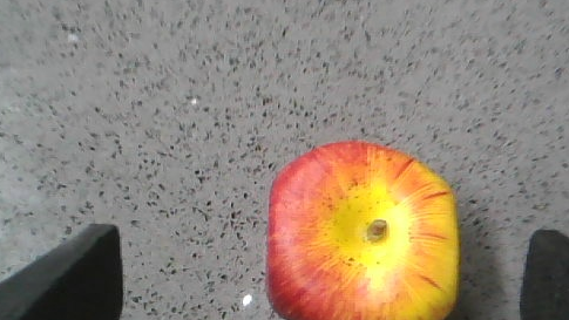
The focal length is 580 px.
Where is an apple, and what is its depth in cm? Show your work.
Location: (365, 239)
Endpoints: (268, 244), (458, 244)
Apparent size = 458 - 268 = 190 px
Physical size ≈ 5.7 cm
Distance from the camera = focal length × physical size / apparent size = 580 × 5.7 / 190 = 17.4 cm
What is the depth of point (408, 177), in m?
0.182
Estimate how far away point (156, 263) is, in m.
0.224
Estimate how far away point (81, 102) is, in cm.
24.6
